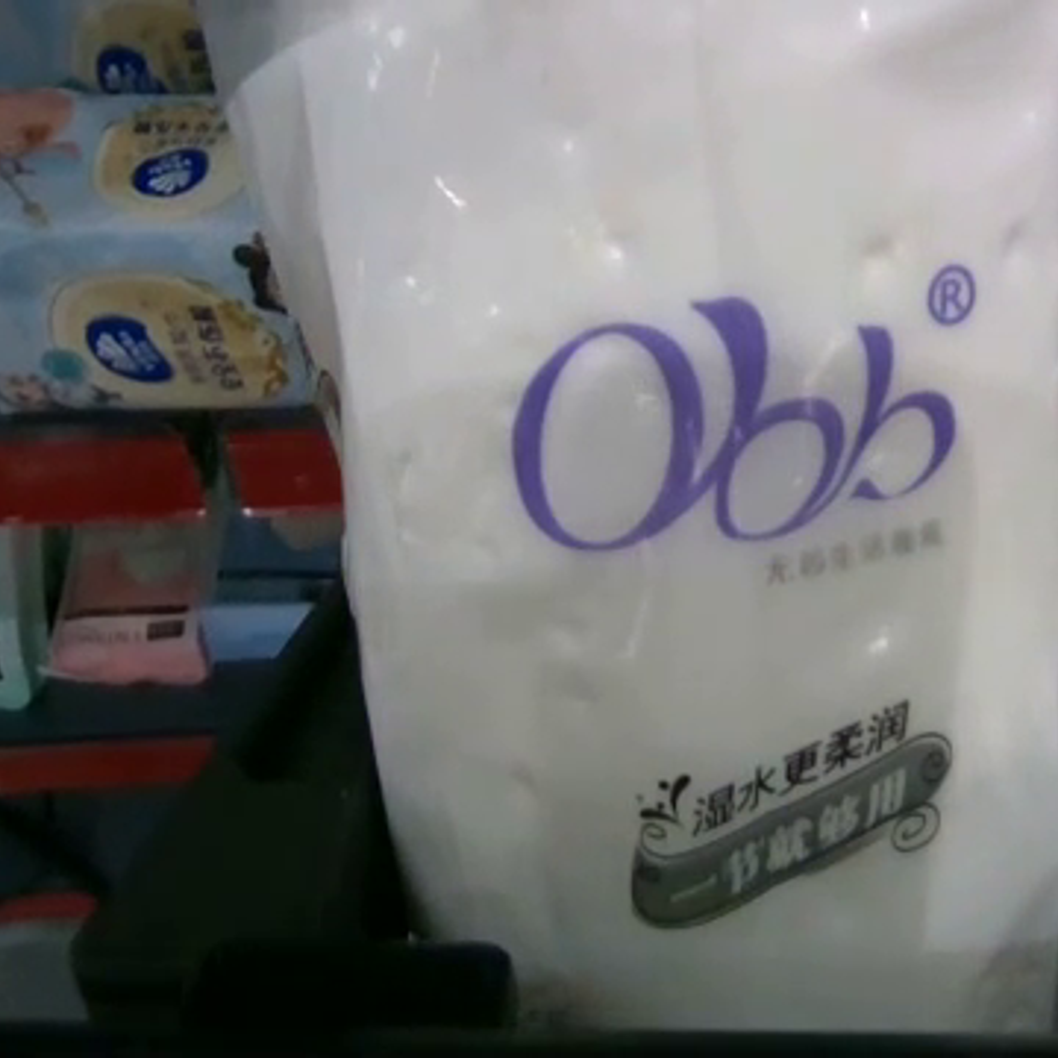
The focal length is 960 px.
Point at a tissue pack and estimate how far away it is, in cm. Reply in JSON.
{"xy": [42, 210], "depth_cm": 30.3}
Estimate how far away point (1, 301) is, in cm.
31.9
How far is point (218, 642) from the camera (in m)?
0.748
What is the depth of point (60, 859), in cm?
104.2
